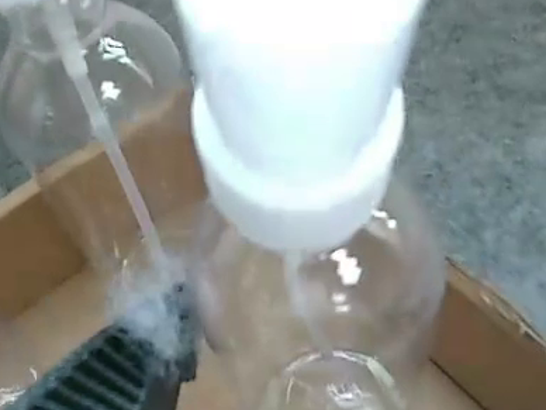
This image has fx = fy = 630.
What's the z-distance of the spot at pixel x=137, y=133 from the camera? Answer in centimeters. 13.0 centimeters.
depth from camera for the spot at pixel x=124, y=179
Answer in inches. 5.2 inches.
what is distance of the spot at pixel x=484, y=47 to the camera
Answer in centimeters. 24.1 centimeters.
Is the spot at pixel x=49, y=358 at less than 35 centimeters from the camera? Yep.
